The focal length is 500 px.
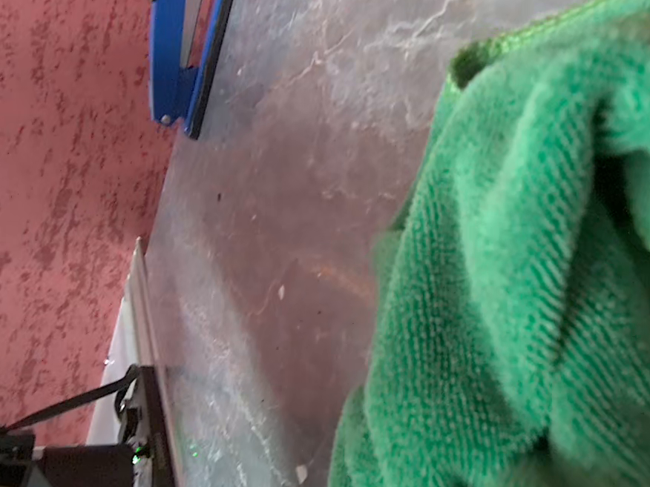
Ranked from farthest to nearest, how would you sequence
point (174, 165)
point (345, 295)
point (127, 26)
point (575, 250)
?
point (127, 26) > point (174, 165) > point (345, 295) > point (575, 250)

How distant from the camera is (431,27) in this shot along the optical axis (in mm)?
174

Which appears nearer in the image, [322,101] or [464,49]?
[464,49]

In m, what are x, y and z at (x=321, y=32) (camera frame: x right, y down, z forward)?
(0.001, -0.097, 0.261)

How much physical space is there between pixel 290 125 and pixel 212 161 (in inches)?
5.51

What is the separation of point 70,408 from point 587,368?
1.374ft

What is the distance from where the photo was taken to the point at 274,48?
1.055 feet

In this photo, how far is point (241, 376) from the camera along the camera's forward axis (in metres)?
0.280

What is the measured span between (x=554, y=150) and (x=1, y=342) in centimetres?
69.9

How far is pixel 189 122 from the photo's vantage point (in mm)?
455

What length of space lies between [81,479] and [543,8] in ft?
1.199

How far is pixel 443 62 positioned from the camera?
0.539ft

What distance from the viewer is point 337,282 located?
0.204m

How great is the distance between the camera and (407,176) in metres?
0.171

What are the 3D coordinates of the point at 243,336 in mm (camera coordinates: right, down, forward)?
(-41, 48, 287)

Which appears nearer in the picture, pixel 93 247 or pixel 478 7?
pixel 478 7

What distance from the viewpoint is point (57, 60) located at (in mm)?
552

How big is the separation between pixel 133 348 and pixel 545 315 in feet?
1.740

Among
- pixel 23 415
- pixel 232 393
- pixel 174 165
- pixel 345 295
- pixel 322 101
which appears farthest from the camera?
pixel 23 415

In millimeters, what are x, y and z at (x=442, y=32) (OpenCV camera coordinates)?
(41, -66, 167)

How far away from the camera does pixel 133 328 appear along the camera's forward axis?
565 millimetres

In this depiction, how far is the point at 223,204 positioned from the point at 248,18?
12.6 cm

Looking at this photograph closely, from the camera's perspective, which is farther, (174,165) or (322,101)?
(174,165)
